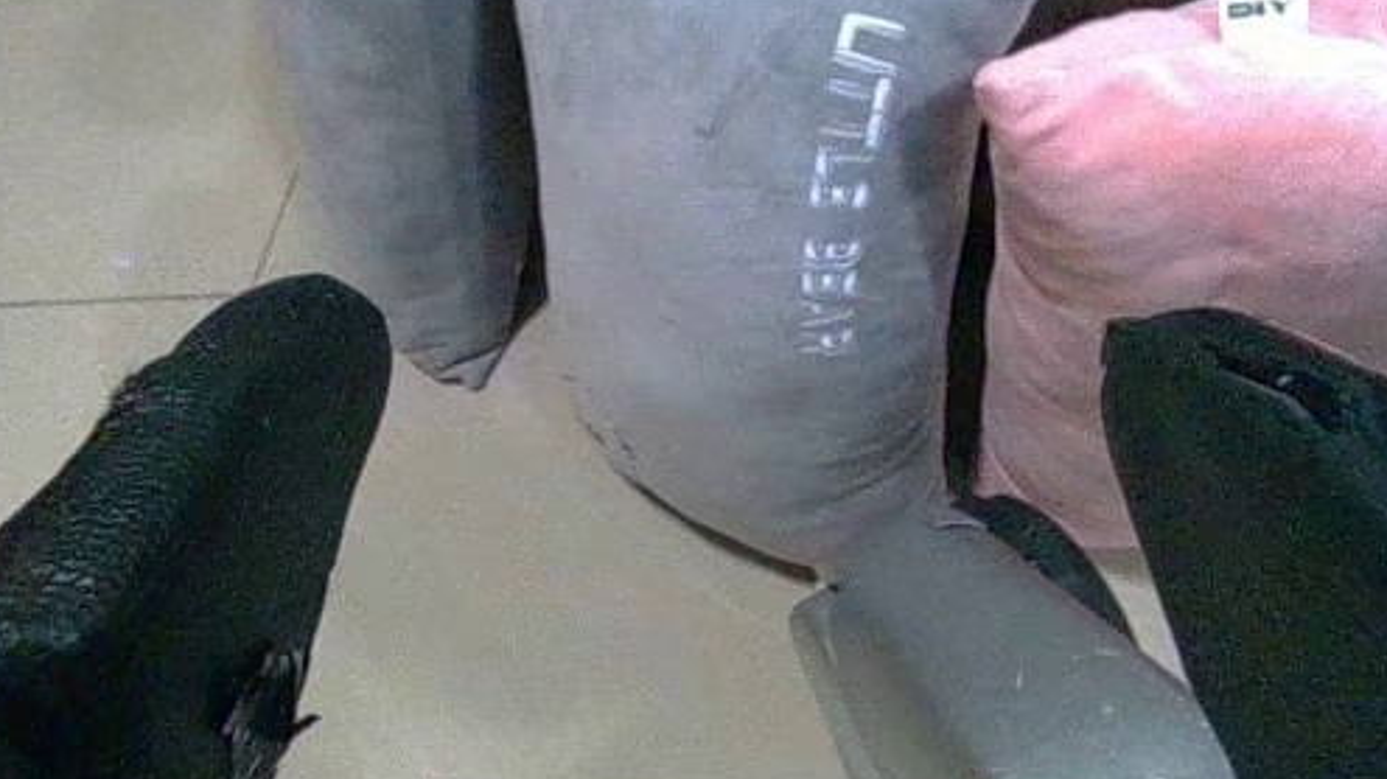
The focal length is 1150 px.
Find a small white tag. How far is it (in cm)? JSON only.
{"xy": [1262, 7], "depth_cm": 37.1}
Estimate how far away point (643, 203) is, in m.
0.504
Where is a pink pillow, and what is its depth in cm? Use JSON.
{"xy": [1318, 180], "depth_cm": 38.3}
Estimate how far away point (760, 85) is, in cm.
43.9
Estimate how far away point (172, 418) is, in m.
0.070
